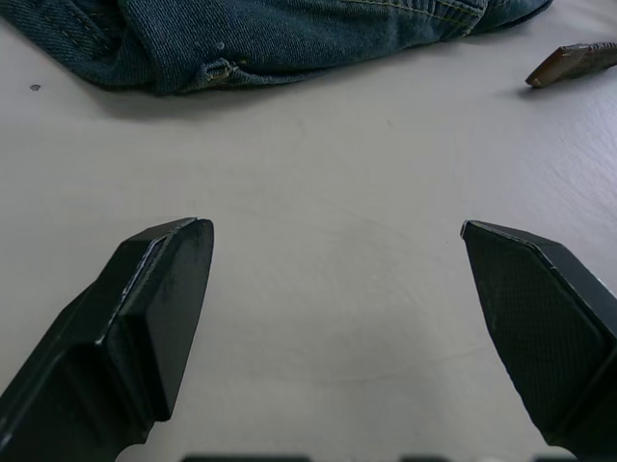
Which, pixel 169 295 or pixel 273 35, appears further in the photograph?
pixel 273 35

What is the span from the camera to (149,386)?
64mm

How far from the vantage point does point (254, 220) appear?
0.132 metres

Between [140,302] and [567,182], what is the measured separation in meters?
0.212

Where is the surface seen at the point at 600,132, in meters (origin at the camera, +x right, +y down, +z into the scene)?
(0.184, -0.062, 0.238)

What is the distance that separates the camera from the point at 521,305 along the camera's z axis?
74mm

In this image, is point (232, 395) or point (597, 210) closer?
point (232, 395)

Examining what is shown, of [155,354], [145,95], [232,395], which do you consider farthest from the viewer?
[145,95]

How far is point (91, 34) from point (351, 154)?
0.116m

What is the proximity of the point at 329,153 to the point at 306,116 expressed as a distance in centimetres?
2.3

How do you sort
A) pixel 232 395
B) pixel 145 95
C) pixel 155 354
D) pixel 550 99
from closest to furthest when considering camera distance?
pixel 155 354 → pixel 232 395 → pixel 145 95 → pixel 550 99

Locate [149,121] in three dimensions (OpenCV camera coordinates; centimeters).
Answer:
(-6.1, -4.2, 14.6)

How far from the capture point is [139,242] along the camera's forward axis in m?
0.071

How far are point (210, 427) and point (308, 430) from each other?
25 mm

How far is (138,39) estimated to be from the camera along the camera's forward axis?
13.5 centimetres

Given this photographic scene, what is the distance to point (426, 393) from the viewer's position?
0.111m

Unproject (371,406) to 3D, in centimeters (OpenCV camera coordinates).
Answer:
(1.8, 5.0, 10.6)

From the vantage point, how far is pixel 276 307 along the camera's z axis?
0.115 metres

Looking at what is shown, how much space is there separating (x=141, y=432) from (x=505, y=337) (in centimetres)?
7.2

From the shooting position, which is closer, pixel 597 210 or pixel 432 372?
pixel 432 372

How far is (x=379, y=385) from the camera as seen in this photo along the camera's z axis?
0.360 feet

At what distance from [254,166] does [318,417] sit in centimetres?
9.0

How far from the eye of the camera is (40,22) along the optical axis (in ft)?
0.496
